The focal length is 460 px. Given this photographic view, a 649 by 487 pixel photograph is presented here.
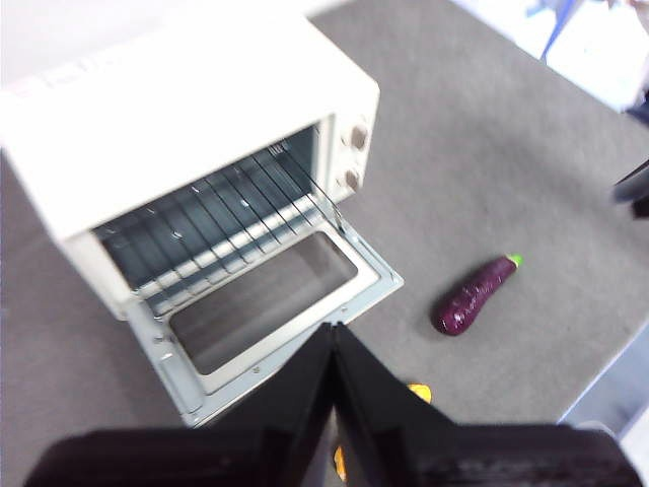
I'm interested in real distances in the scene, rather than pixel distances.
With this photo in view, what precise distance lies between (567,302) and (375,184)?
316mm

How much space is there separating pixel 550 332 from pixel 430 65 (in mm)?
539

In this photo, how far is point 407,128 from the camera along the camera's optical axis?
782mm

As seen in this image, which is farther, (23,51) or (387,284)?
(23,51)

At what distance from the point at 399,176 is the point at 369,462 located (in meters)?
0.67

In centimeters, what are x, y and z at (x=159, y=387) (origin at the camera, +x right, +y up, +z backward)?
(-19.7, -16.3, -52.8)

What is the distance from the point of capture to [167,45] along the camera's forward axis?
0.53 meters

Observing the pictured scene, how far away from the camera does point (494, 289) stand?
23.40 inches

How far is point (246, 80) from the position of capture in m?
0.51

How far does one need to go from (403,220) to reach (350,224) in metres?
0.08

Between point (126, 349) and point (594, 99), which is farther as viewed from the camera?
point (594, 99)

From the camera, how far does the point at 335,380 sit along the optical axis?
0.11 metres

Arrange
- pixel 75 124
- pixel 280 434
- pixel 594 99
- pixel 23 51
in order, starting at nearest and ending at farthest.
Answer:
pixel 280 434 < pixel 75 124 < pixel 23 51 < pixel 594 99

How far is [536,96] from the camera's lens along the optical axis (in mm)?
846

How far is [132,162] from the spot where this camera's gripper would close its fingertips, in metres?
0.38

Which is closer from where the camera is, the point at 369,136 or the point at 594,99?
the point at 369,136

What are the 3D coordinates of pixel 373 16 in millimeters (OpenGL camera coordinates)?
(85, 466, -948)

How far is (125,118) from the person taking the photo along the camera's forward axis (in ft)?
1.53

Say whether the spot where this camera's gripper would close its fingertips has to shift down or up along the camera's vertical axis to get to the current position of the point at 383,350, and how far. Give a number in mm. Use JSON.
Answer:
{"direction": "down", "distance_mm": 102}

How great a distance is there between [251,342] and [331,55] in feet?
1.17

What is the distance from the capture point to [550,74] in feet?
2.90

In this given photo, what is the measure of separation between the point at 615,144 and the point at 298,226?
1.897 feet

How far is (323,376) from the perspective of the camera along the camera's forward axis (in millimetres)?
103

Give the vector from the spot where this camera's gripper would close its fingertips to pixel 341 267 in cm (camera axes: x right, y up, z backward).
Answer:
(1.2, -0.2, -50.5)

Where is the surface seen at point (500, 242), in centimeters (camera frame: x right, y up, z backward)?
(24.4, 0.2, -66.8)

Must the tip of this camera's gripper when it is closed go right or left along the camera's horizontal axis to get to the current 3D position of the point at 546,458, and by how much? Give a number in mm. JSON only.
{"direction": "right", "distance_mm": 23}

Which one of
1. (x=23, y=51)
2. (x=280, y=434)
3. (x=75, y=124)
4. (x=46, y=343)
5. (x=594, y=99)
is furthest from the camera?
(x=594, y=99)
